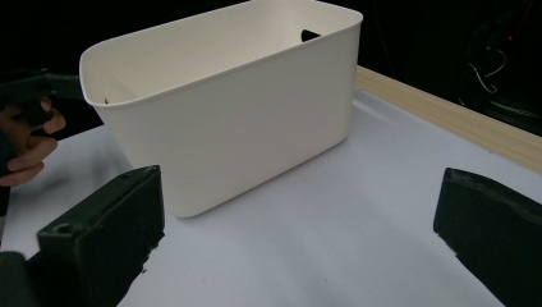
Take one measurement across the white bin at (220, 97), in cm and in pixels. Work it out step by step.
Real span ≈ 22.8 cm
Opposite edges: (116, 137), (355, 70)
Span in pixels = √((355 − 116)² + (137 − 70)²) = 248 px
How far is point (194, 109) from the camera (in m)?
0.214
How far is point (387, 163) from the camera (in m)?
0.310
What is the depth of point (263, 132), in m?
0.263
